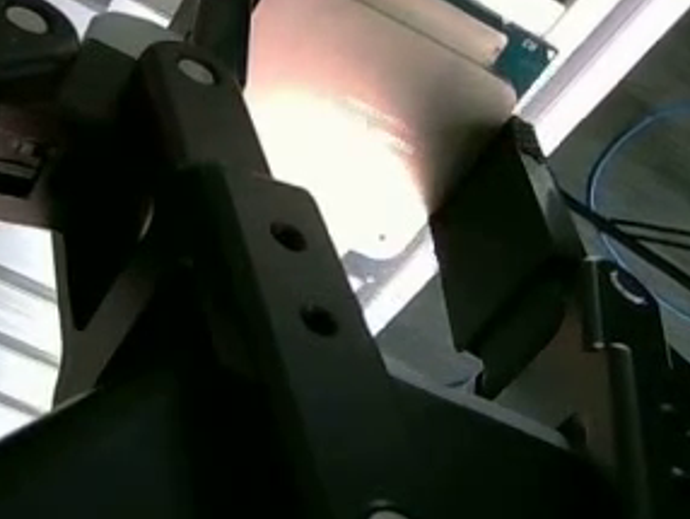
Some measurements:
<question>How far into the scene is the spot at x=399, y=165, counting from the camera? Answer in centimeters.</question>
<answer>That's 15.2 centimeters.</answer>
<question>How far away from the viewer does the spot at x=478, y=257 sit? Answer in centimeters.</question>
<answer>It's roughly 14.4 centimeters from the lens.</answer>
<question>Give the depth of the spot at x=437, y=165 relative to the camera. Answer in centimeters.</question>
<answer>Maybe 15.3 centimeters.</answer>
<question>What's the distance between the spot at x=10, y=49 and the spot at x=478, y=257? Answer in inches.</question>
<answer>Around 2.9 inches, point to point.</answer>
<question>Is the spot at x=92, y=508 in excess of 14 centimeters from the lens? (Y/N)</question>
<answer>N</answer>
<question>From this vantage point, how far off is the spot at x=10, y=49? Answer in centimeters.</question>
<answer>The spot at x=10, y=49 sits about 9.8 centimeters away.</answer>
